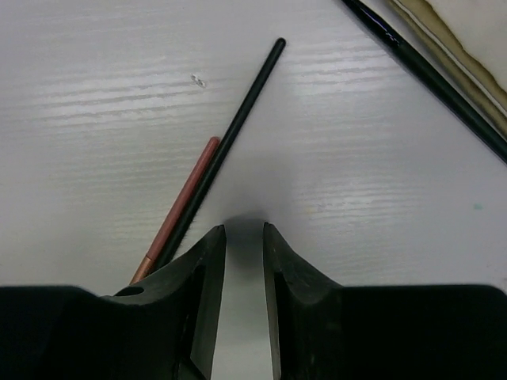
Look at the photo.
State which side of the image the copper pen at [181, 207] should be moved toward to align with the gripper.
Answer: right
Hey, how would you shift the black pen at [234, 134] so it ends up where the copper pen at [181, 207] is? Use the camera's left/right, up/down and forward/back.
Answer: 26 millimetres to the left, 33 millimetres down, 11 millimetres forward
